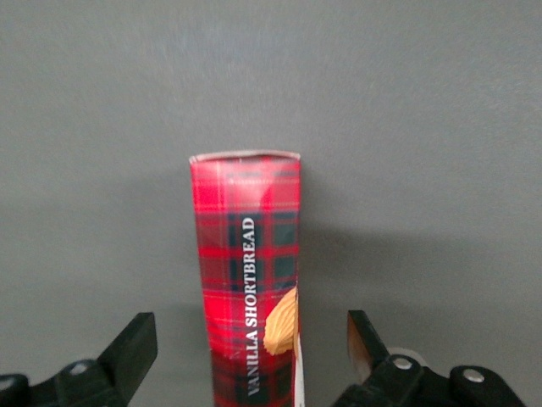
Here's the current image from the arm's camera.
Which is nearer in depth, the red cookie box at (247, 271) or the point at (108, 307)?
the red cookie box at (247, 271)
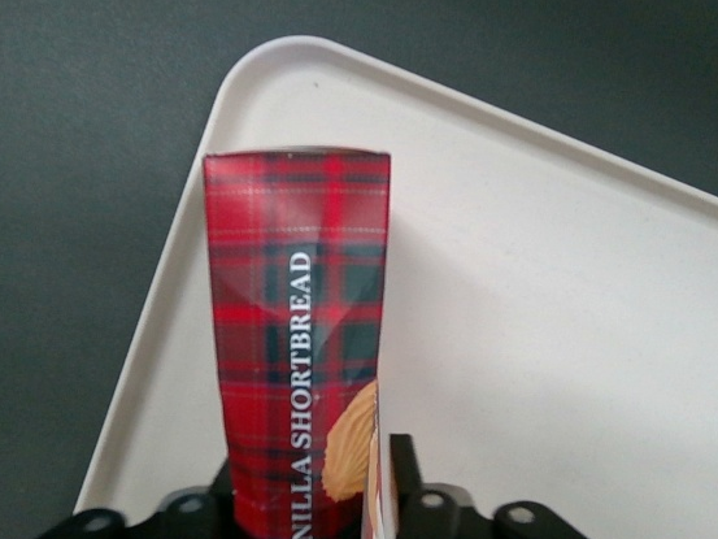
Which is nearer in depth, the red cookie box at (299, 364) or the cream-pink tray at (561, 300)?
the red cookie box
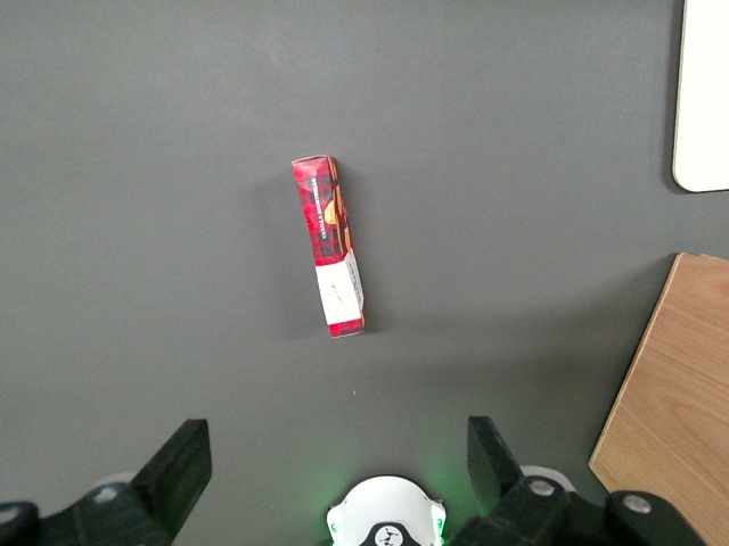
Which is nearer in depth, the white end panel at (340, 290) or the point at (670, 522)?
the point at (670, 522)
